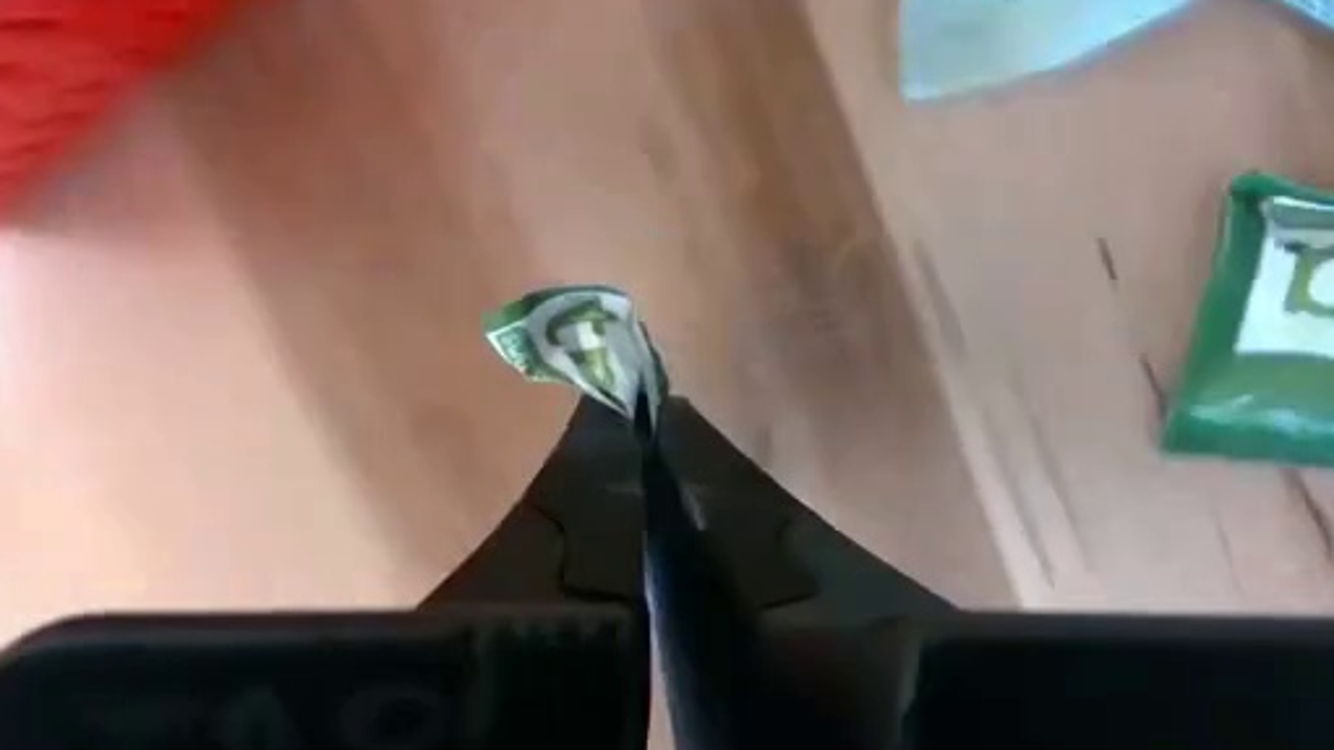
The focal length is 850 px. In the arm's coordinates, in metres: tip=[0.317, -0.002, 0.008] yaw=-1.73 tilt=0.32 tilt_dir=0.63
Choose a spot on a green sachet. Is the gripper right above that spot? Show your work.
Green sachet: at (1290, 367)
Going straight down, the gripper lands at: (660, 421)
Error right in the picture ≈ 0.076 m
Error up in the picture ≈ 0.011 m
Picture right, in the arm's axes = (cos(yaw), sin(yaw)) = (cos(-1.73), sin(-1.73)) = (-0.159, -0.987)
Picture up, in the arm's axes = (-sin(yaw), cos(yaw)) = (0.987, -0.159)
Move = error right × picture right + error up × picture up = 0.076 × (-0.159, -0.987) + 0.011 × (0.987, -0.159) = (-0.001, -0.077) m
Target = tip + move = (0.317, -0.002) + (-0.001, -0.077) = (0.316, -0.079) m
Distance to move = √((-0.001)² + (-0.077)²) = 0.077 m
Lined up (within 0.02 m)? 0.077 ≥ 0.02, so no
